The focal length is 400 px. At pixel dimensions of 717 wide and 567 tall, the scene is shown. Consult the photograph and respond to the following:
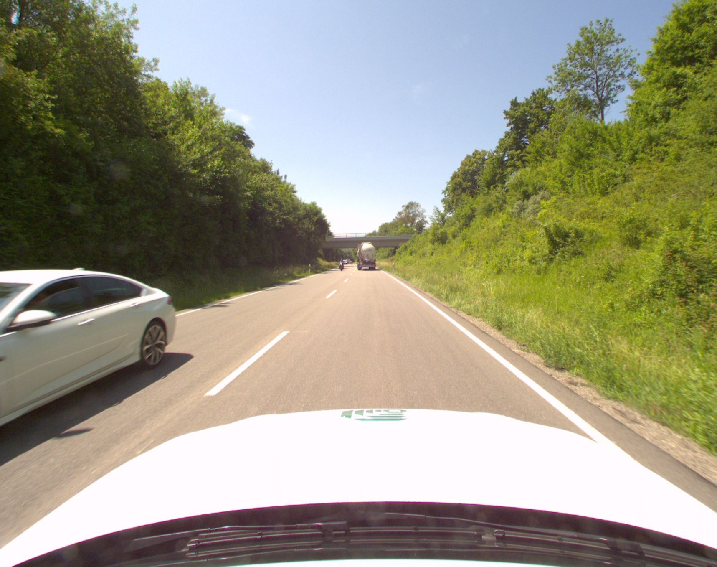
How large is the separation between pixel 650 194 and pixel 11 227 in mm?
23702

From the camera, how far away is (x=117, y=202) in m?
16.7

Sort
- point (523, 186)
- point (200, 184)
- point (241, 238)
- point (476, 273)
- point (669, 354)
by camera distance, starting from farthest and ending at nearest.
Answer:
point (523, 186) > point (241, 238) > point (476, 273) > point (200, 184) > point (669, 354)

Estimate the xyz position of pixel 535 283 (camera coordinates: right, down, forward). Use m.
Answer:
(7.49, -0.02, 16.91)

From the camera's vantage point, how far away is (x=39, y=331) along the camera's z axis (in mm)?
4186

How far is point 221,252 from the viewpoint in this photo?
95.9 feet

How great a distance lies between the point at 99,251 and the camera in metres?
16.7

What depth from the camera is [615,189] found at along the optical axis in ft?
69.1

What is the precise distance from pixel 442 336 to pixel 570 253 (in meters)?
11.9

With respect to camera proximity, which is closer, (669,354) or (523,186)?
(669,354)

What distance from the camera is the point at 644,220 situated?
46.6 feet

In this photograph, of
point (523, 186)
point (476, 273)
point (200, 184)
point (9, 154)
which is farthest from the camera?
point (523, 186)

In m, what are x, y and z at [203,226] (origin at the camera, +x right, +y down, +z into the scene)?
(-9.24, -3.39, 24.34)

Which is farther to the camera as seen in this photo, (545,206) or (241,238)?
(241,238)

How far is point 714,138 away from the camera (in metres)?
16.6

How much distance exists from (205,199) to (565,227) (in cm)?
1772

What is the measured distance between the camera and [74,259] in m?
15.2

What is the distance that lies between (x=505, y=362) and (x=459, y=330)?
2645 millimetres

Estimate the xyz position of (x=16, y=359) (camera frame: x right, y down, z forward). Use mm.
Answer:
(-3244, 707, 3994)

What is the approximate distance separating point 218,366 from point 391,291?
13.3 meters

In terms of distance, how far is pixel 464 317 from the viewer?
34.6ft

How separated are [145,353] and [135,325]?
0.59 m
